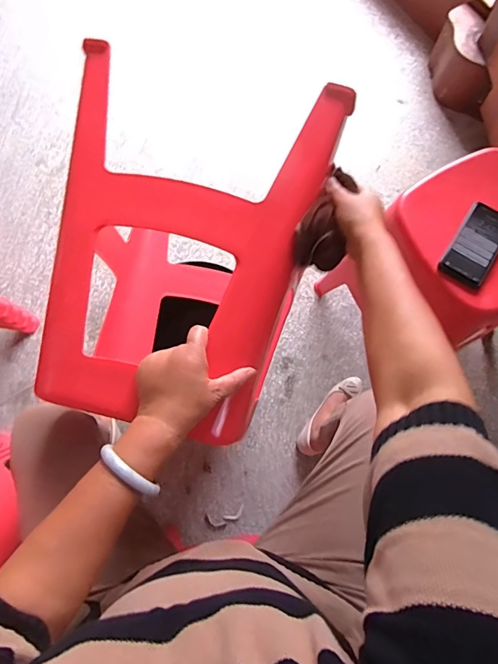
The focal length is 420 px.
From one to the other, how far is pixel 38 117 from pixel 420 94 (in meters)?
1.267

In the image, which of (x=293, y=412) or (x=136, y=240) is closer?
(x=136, y=240)

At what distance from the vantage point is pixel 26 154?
135.4cm

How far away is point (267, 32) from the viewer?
155.3 centimetres

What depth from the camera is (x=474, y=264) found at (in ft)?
2.362

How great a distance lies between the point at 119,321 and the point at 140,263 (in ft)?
0.393

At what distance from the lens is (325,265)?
1.839ft

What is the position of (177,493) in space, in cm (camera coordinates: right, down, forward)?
(-17.8, 40.0, 104.1)

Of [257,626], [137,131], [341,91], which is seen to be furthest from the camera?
[137,131]

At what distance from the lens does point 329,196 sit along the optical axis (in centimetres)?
56.4

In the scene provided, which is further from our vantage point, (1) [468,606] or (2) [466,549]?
(2) [466,549]

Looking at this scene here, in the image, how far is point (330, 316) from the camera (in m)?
1.184

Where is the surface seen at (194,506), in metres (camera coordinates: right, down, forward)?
(-0.134, 0.433, 1.040)

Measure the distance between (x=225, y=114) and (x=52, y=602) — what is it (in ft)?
4.932

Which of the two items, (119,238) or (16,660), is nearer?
(16,660)

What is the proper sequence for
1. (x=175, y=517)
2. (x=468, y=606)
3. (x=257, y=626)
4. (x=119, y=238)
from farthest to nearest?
1. (x=175, y=517)
2. (x=119, y=238)
3. (x=257, y=626)
4. (x=468, y=606)

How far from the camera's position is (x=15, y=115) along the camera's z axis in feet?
4.536

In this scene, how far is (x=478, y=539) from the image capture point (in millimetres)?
227

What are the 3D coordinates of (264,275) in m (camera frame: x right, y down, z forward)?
(0.020, -0.071, 0.524)

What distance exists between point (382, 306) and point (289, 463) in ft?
2.410

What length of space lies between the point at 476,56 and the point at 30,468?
1.568 meters

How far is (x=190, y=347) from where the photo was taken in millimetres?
475
